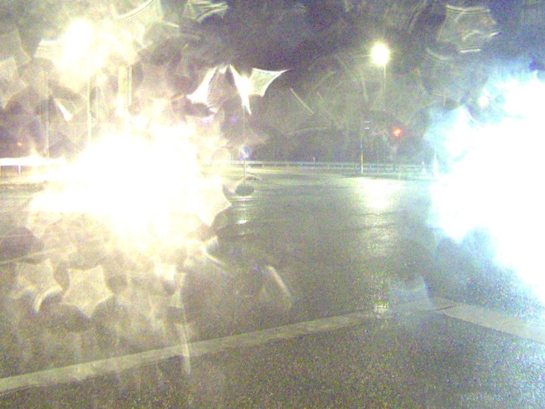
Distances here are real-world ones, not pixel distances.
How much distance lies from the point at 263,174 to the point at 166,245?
17297mm

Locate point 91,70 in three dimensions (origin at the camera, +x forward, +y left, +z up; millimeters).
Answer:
(18849, 5554, 3942)

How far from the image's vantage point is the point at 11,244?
26.2ft

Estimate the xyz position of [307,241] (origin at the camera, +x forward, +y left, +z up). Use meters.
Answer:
(9.13, -0.45, -0.48)

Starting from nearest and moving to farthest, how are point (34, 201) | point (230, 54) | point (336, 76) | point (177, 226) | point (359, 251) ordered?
point (359, 251) < point (177, 226) < point (34, 201) < point (230, 54) < point (336, 76)

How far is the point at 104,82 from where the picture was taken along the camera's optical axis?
60.5 feet

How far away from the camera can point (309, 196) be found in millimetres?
15586

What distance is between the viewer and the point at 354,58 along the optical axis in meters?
35.5

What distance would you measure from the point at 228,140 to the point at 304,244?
16.9m

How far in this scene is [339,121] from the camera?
118 feet

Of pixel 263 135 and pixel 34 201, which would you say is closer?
pixel 34 201

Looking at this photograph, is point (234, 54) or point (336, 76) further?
point (336, 76)

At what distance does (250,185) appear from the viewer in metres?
25.5

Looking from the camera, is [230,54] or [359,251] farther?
[230,54]

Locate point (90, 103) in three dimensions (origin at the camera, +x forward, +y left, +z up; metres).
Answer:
(18.89, 5.58, 2.97)

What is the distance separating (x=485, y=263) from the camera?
8233mm

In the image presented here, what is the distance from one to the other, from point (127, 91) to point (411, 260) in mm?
12248

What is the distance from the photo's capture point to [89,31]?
61.0ft

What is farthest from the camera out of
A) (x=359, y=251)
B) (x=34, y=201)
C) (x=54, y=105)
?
(x=54, y=105)

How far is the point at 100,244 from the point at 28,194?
22.2ft

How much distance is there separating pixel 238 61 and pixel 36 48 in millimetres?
9108

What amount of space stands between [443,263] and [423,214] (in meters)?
4.93

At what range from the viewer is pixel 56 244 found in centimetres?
810
